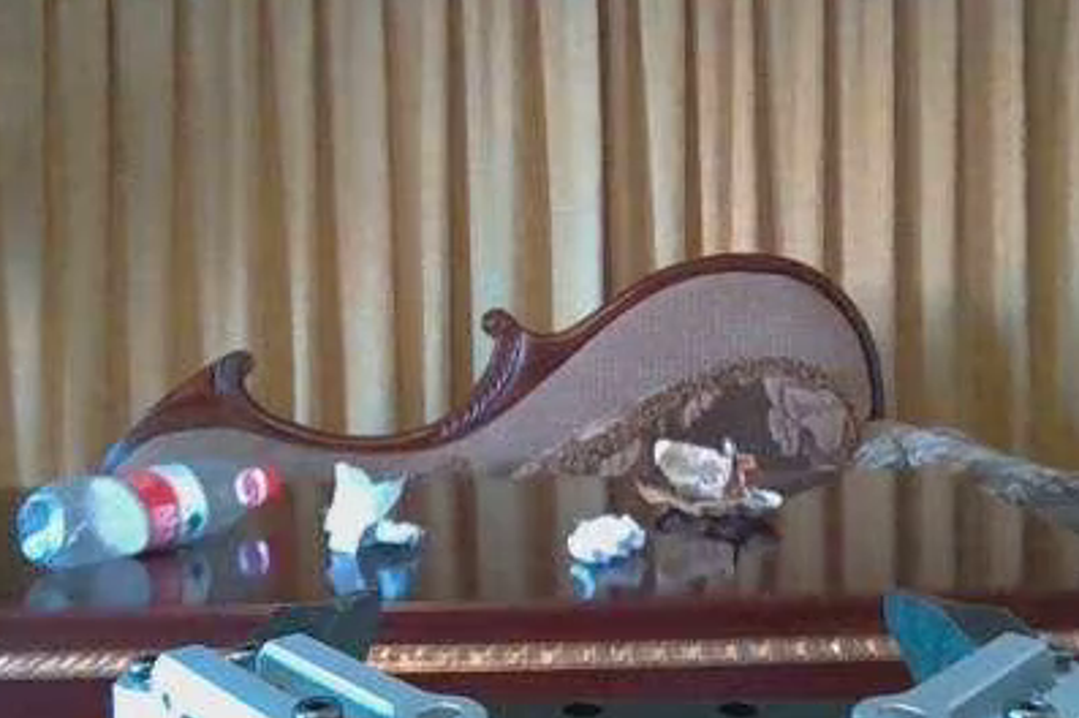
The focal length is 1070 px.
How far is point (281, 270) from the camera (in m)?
2.772
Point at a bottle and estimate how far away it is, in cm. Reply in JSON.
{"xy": [96, 518], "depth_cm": 73.8}
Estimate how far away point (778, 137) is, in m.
2.818
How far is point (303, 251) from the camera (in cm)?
277.0
